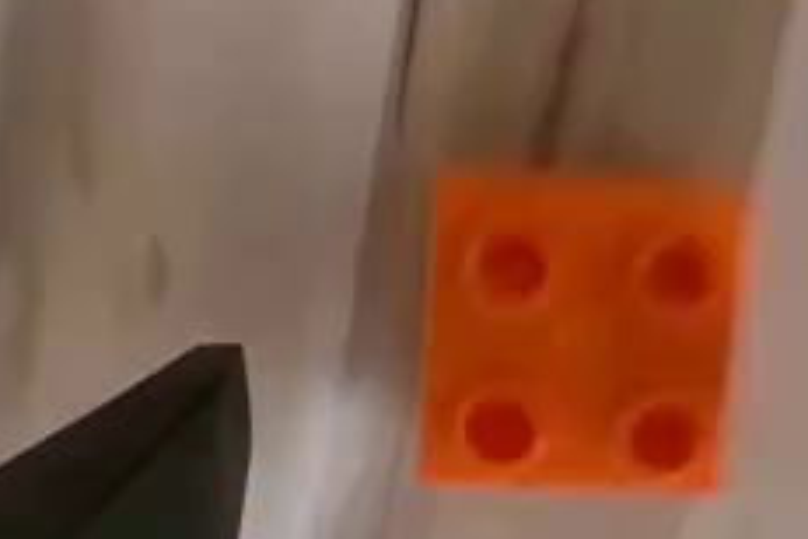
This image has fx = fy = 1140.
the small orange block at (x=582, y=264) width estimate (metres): 0.030
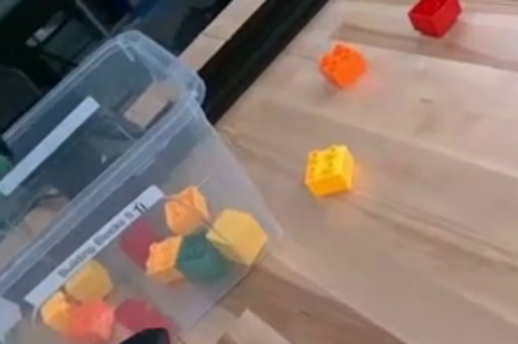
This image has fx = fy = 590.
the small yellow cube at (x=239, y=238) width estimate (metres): 0.035
